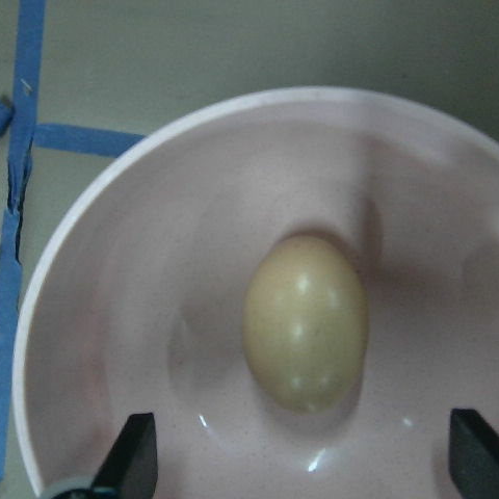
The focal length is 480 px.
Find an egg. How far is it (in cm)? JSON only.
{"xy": [306, 322], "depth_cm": 15.1}
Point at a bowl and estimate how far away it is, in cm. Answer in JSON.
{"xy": [61, 303], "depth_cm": 12.8}
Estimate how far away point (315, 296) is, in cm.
15.2
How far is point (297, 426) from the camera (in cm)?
18.4
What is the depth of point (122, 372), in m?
0.159
